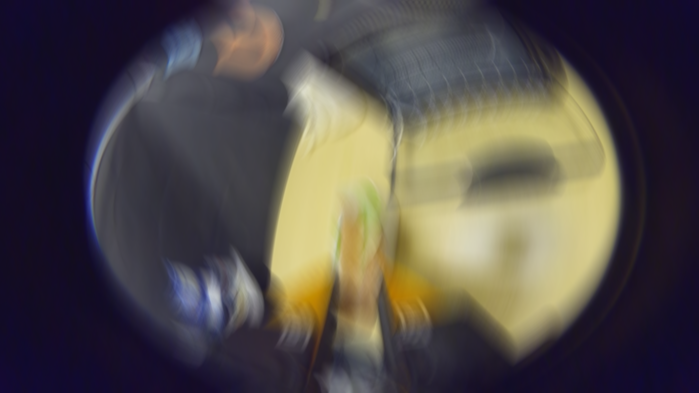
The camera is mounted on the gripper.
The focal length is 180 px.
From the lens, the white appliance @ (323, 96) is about 30.7 centimetres away.
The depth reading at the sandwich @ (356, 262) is 11.2 centimetres.
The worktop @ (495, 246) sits 13.5 centimetres from the camera.
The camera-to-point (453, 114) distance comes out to 21.5 centimetres.
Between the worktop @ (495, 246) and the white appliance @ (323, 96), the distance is 40.2 centimetres.
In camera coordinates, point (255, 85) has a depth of 53.9 centimetres.
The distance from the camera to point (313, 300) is 8.7 centimetres.
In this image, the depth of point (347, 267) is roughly 11.1 centimetres.
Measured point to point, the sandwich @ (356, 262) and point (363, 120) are 35.3 centimetres apart.
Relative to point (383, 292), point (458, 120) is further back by 11.1 centimetres.
